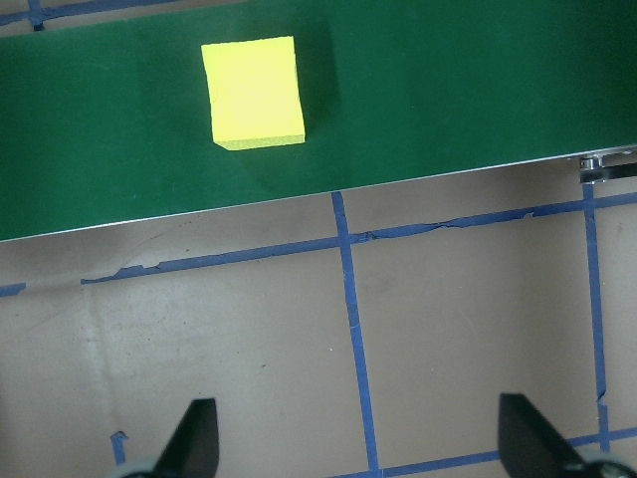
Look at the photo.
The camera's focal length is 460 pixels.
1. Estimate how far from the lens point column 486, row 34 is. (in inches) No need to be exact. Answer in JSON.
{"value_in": 14}
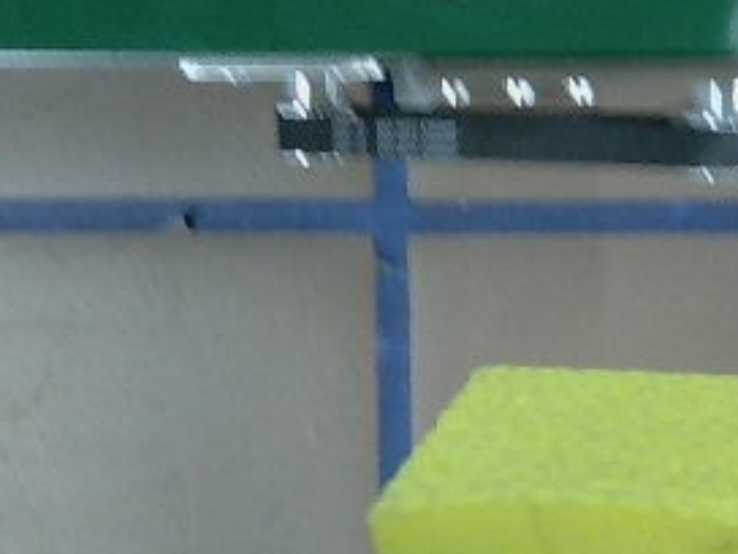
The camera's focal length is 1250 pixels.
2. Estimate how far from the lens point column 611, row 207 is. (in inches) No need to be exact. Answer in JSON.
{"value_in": 14}
